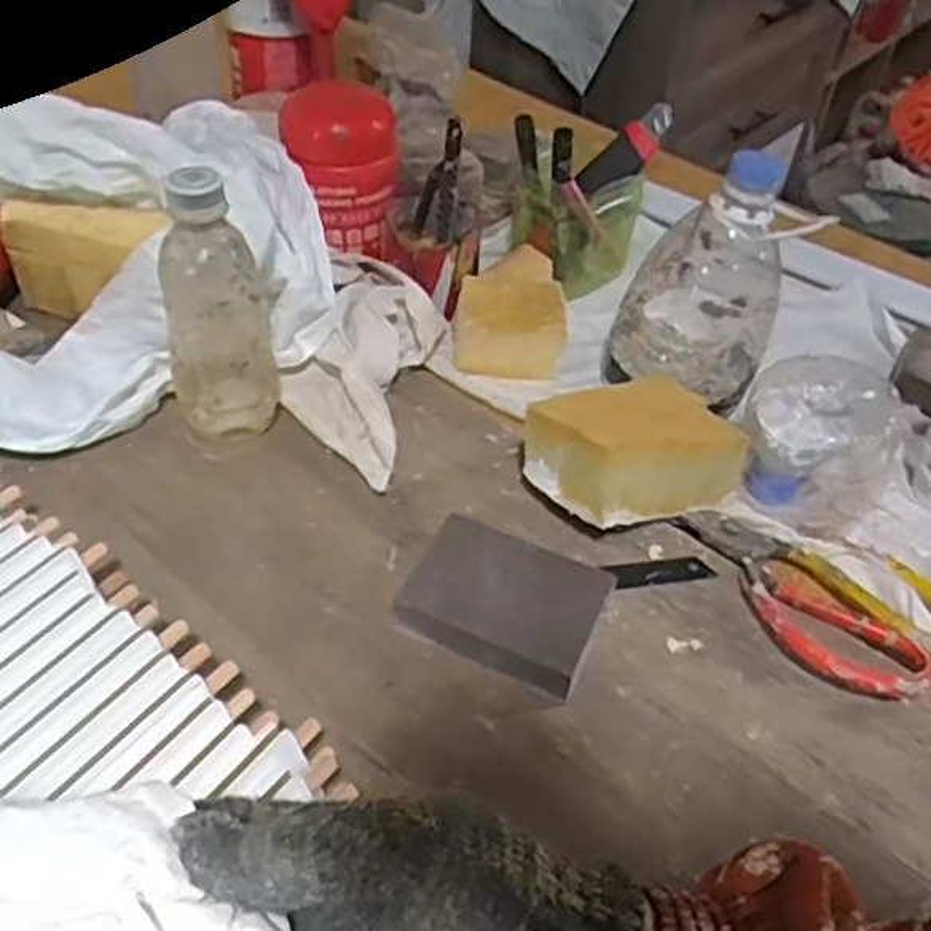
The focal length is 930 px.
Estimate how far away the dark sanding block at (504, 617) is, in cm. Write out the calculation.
Edges: (415, 565), (589, 637)
Physical size ≈ 10.0 cm
Size in the image = √((589 − 415)² + (637 − 565)²) = 188 px
Distance = focal length × physical size / size in the image = 930 × 10.0 / 188 = 49.5 cm
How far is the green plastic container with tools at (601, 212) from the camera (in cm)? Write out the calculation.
Edges: (569, 128), (569, 300)
Physical size ≈ 13.2 cm
Size in the image = 300 − 128 = 172 px
Distance = focal length × physical size / size in the image = 930 × 13.2 / 172 = 71.4 cm
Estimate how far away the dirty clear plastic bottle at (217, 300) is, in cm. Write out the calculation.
Edges: (196, 165), (233, 436)
Physical size ≈ 15.9 cm
Size in the image = √((233 − 196)² + (436 − 165)²) = 274 px
Distance = focal length × physical size / size in the image = 930 × 15.9 / 274 = 54.0 cm
